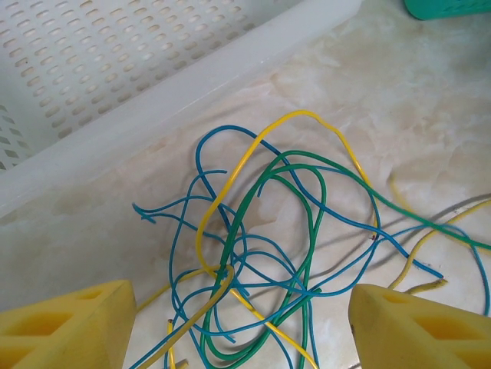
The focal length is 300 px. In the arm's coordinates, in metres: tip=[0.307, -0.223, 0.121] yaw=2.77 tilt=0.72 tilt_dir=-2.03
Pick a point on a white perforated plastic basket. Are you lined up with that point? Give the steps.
White perforated plastic basket: at (79, 59)
Where the gripper would land if lowered straight down: (229, 283)
Error right in the image ≈ -0.114 m
Error up in the image ≈ 0.156 m
Image right, in the arm's axes = (cos(yaw), sin(yaw)) = (cos(2.77), sin(2.77)) = (-0.932, 0.363)
Image up, in the arm's axes = (-sin(yaw), cos(yaw)) = (-0.363, -0.932)
Move = error right × image right + error up × image up = -0.114 × (-0.932, 0.363) + 0.156 × (-0.363, -0.932) = (0.050, -0.187) m
New position = tip + move = (0.307, -0.223) + (0.050, -0.187) = (0.357, -0.410) m
Distance to move = √(0.050² + (-0.187)²) = 0.194 m
Lined up (within 0.02 m)? 0.194 ≥ 0.02, so no
